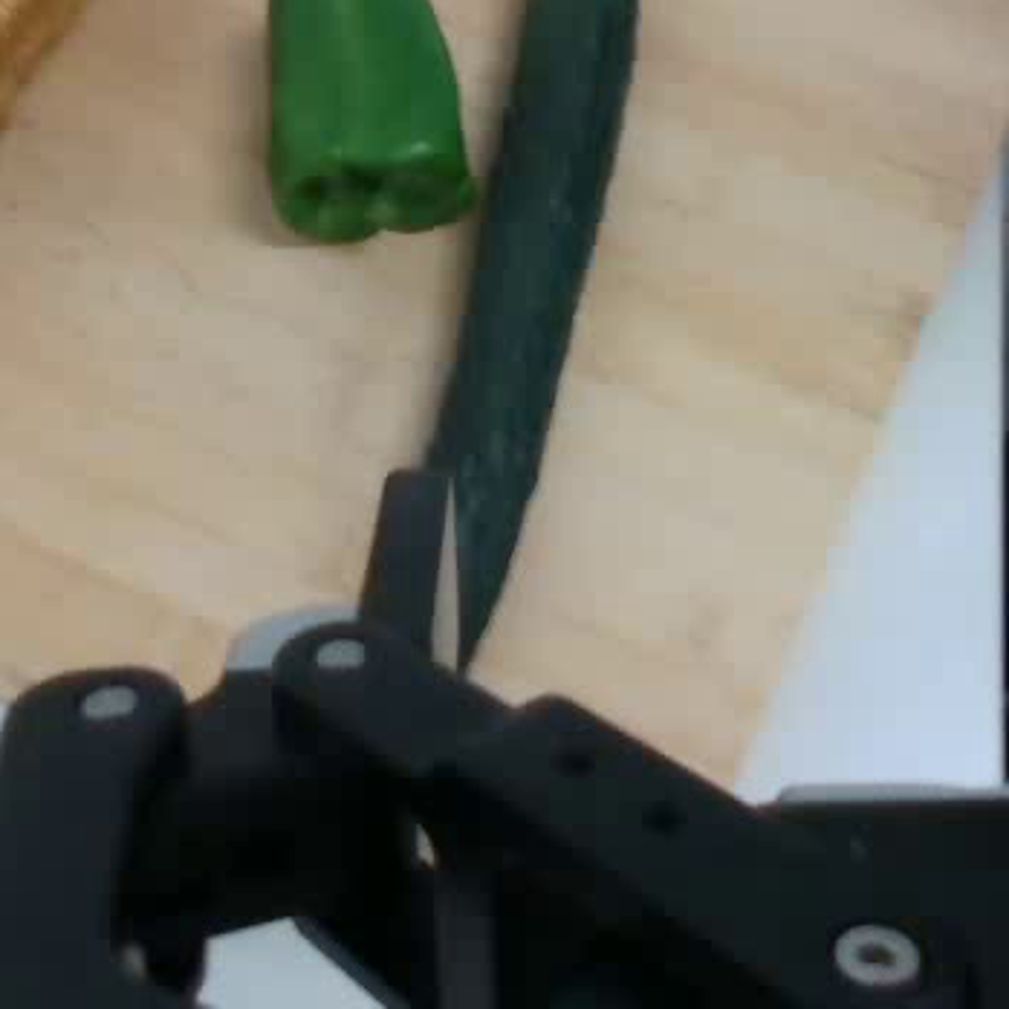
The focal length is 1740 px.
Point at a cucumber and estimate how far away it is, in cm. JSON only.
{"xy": [536, 273], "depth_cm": 54.1}
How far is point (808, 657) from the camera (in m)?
0.54
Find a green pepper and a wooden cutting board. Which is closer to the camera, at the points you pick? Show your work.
Green pepper: at (368, 96), depth ~ 53.1 cm
Wooden cutting board: at (782, 200), depth ~ 58.8 cm
Depths: 53.1 < 58.8
Closer to the camera: green pepper
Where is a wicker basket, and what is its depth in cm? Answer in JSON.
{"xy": [10, 30], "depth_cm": 53.1}
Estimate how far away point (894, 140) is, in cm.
59.6
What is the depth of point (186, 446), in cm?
55.8
